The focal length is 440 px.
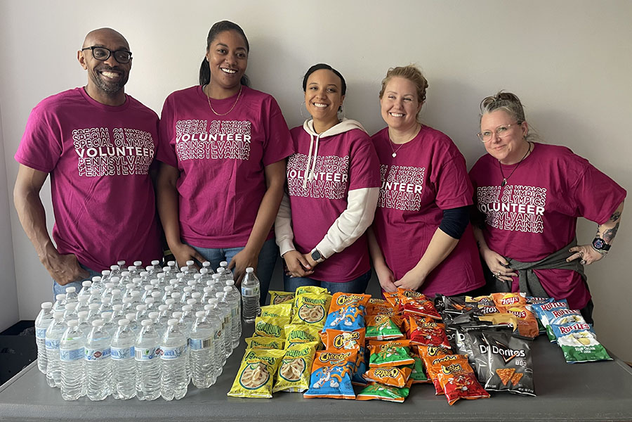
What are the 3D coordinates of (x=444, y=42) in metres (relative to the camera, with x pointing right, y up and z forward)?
(0.76, 0.99, 2.59)

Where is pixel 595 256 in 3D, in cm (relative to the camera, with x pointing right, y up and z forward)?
(144, -23, 226)

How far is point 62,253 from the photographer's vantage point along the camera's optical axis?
221cm

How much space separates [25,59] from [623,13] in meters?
3.57

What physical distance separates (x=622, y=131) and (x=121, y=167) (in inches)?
113

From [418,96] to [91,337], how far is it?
73.3 inches

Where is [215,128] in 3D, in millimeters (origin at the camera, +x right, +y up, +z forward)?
(-527, 431, 2293)

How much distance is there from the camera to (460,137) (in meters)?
2.70

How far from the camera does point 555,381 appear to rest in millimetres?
1475

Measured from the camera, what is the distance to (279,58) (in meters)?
2.65

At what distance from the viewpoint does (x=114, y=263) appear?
2.23 metres

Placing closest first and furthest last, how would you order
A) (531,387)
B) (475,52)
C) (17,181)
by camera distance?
(531,387)
(17,181)
(475,52)

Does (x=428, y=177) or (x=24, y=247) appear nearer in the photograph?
(x=428, y=177)

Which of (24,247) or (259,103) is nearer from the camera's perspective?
(259,103)

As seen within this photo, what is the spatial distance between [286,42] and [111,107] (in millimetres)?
1072

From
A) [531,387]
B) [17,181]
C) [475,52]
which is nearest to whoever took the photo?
[531,387]

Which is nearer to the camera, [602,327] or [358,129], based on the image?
[358,129]

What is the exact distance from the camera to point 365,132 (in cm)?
236

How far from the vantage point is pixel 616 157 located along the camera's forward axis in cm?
266

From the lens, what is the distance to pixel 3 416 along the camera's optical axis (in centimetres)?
133

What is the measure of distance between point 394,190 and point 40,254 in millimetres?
1784

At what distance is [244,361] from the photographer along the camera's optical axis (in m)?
1.49

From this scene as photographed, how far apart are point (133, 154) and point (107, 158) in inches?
4.9
